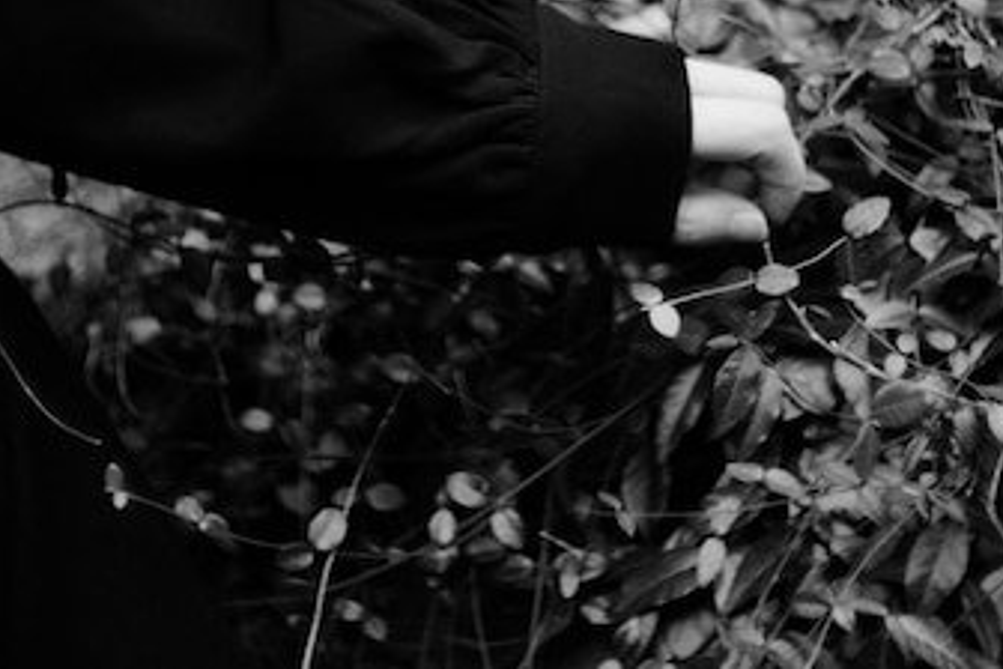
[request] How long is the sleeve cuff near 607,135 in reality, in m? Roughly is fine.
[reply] Maybe 0.09 m.
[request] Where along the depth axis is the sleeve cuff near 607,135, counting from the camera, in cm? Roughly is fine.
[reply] I'd say 105 cm.
